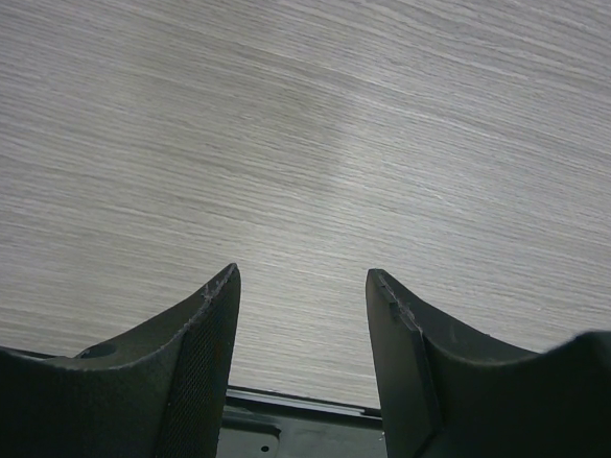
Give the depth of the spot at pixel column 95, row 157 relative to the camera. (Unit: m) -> Close to 0.242 m.
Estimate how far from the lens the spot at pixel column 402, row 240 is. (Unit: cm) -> I'd estimate 27.6 cm.
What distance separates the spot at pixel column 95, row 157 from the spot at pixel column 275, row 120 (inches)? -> Estimated: 4.2 in.
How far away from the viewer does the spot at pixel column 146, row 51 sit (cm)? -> About 22.5 cm.
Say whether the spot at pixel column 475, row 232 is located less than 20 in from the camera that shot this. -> yes
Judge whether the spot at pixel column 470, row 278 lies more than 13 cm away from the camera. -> yes
